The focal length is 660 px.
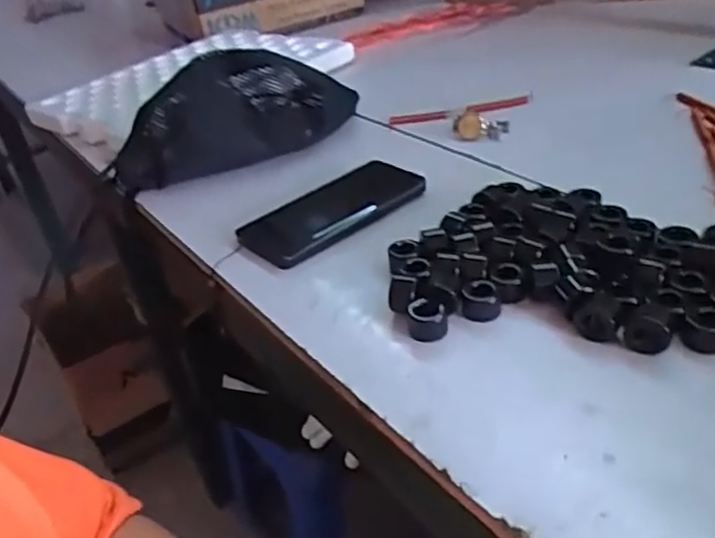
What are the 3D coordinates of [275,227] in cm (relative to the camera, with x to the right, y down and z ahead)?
(-7.3, -3.7, 58.0)

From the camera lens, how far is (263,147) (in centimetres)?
67.5

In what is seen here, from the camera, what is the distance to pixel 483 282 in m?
0.449

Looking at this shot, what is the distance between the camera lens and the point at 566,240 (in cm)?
46.7

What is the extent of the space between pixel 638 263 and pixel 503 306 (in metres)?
0.091

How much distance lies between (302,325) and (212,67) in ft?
1.331

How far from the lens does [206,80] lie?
725 millimetres

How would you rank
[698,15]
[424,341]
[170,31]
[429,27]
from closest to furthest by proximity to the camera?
[424,341]
[698,15]
[429,27]
[170,31]

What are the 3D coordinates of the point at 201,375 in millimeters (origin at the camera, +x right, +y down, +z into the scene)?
(-212, 144, 890)

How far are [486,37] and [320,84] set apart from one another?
35.5 cm

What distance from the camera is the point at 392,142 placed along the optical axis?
732 millimetres

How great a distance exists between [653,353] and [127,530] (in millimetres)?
320

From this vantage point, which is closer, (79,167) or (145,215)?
(145,215)

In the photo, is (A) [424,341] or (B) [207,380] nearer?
(A) [424,341]

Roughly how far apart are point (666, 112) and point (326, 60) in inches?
20.40

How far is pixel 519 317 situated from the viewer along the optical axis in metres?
0.444

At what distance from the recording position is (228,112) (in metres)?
0.709

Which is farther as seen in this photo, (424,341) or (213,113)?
(213,113)

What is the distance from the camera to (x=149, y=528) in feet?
1.186

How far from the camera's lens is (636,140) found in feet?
2.493

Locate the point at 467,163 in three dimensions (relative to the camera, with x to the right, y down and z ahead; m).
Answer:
(0.111, -0.106, 0.660)

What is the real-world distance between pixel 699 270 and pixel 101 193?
0.686m

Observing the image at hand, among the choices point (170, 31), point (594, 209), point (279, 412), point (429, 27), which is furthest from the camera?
point (170, 31)
